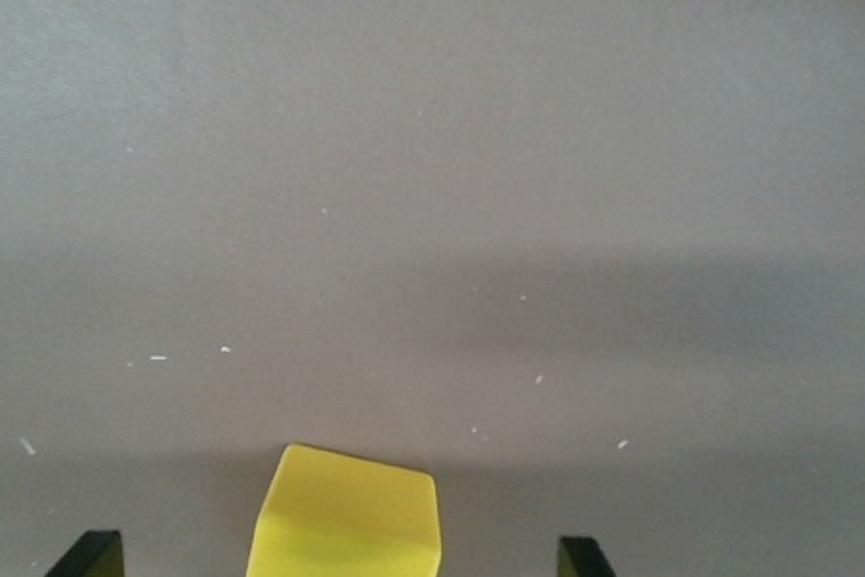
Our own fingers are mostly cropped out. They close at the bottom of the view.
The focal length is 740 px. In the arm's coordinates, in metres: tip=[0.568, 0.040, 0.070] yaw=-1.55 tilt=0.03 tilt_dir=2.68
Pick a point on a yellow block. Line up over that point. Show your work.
Yellow block: at (338, 574)
Going straight down, the gripper lands at: (363, 437)
Offset right in the image ≈ -0.004 m
Offset up in the image ≈ -0.021 m
Image right, in the arm's axes = (cos(yaw), sin(yaw)) = (cos(-1.55), sin(-1.55)) = (0.021, -1.000)
Image up, in the arm's axes = (-sin(yaw), cos(yaw)) = (1.000, 0.021)
Move = offset right * image right + offset up * image up = -0.004 * (0.021, -1.000) + (-0.021) * (1.000, 0.021) = (-0.021, 0.004) m
Goal = tip + move = (0.568, 0.040) + (-0.021, 0.004) = (0.547, 0.044) m
Length of the move = sqrt((-0.021)^2 + 0.004^2) = 0.021 m
Lined up already (within 0.02 m)? 0.021 >= 0.02, so no
